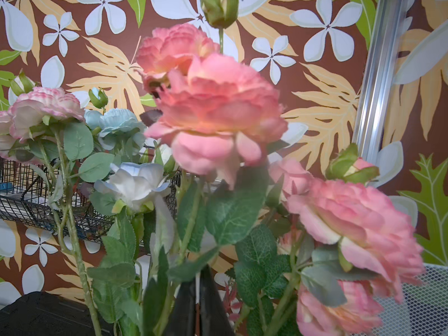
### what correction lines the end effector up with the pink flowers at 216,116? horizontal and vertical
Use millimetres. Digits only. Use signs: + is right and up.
7, 71

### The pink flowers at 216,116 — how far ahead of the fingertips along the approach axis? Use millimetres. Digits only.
14

